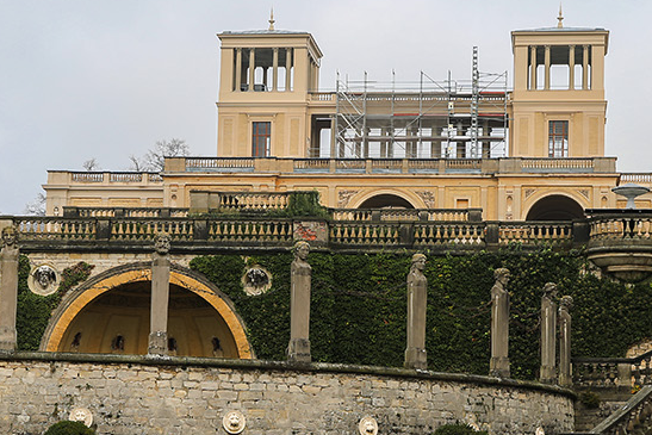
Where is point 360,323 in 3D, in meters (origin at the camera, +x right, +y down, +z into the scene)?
(1.05, 3.23, 40.03)

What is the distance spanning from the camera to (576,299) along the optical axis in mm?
39193

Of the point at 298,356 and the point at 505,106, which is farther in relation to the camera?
the point at 505,106

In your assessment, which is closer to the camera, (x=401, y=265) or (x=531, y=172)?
(x=401, y=265)

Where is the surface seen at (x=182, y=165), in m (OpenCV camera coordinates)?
(-6.75, -2.45, 62.71)

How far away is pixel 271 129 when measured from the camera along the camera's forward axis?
69.6 m

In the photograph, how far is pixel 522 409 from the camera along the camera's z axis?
29366mm

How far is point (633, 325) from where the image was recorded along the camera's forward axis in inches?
1529

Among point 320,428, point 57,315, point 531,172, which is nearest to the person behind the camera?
point 320,428

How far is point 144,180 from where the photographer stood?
63.8m

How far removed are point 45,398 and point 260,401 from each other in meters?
4.21

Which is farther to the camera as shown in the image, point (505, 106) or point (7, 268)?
point (505, 106)

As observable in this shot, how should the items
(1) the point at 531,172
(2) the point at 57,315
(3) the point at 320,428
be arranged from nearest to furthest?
1. (3) the point at 320,428
2. (2) the point at 57,315
3. (1) the point at 531,172

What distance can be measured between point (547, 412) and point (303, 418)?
6.62 meters

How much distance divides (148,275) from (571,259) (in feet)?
42.0

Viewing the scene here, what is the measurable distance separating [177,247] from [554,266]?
37.8ft

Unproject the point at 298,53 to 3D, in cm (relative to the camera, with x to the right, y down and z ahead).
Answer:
(-143, -854, 6982)

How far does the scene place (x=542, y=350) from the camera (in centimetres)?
3205

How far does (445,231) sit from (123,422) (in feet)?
57.6

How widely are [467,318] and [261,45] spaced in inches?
1340

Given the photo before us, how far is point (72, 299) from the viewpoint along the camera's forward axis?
1563 inches

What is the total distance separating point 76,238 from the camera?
40357mm

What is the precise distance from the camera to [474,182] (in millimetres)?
61238
